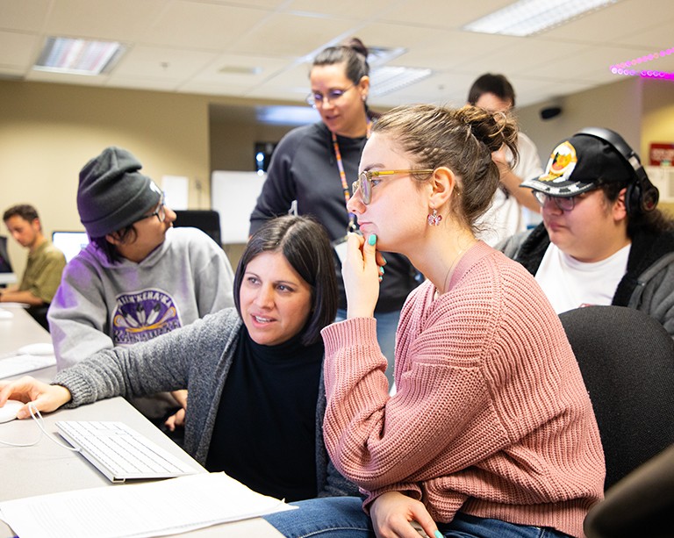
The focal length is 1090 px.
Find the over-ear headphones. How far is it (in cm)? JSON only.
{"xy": [641, 182], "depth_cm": 245.7}
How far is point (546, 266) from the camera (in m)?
2.626
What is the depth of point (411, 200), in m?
1.870
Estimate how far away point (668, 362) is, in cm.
187.3
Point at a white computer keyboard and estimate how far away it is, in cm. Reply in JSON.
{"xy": [121, 450], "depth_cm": 187.7}
